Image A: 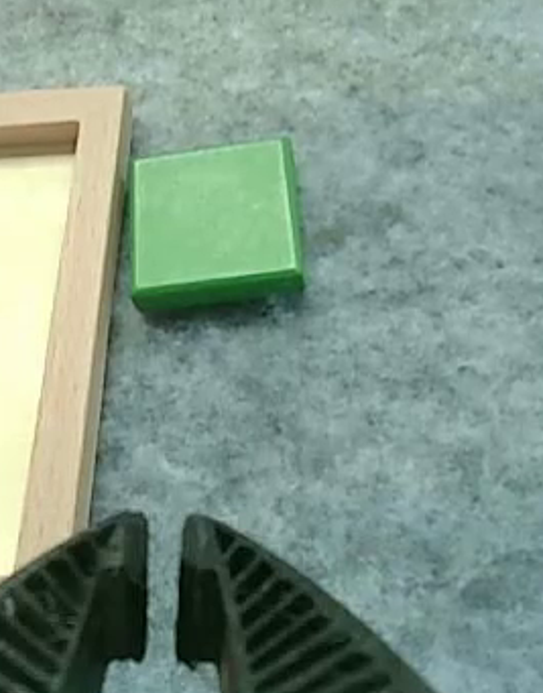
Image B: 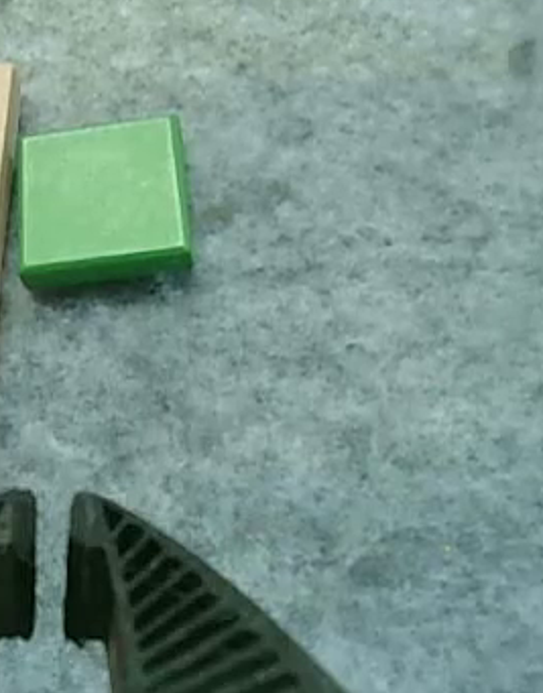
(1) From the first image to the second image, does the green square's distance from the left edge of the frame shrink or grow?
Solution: Shrink.
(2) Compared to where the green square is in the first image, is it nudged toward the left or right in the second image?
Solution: Left.
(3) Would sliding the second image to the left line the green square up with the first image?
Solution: No.
